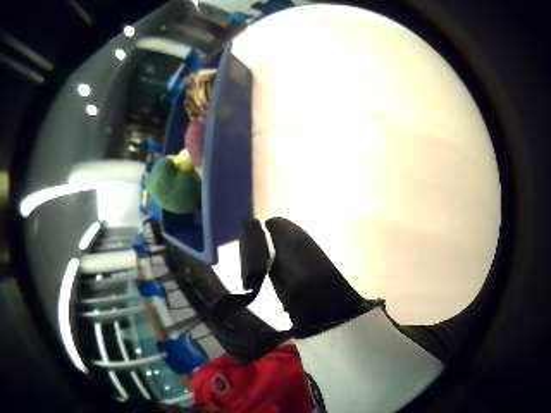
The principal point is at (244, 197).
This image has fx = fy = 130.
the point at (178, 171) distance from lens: 25.7 cm
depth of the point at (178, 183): 24.5 cm
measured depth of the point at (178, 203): 24.6 cm
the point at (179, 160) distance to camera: 26.0 cm
